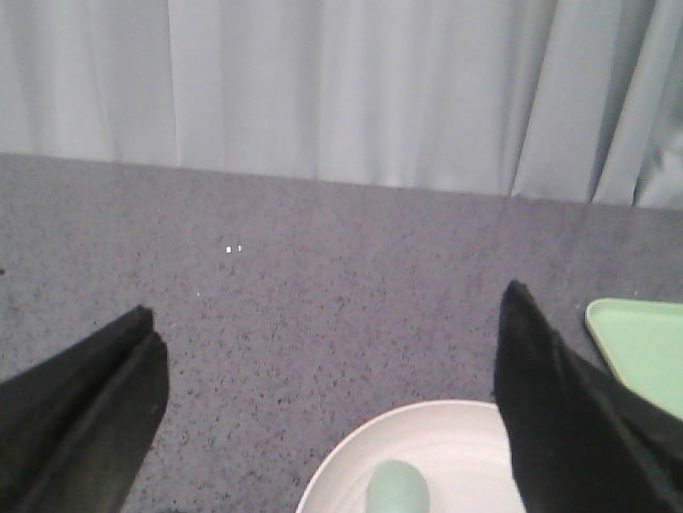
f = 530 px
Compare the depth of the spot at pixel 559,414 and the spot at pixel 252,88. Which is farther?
the spot at pixel 252,88
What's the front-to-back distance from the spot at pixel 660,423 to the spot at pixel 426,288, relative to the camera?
44.9 cm
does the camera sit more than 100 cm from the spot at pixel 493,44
no
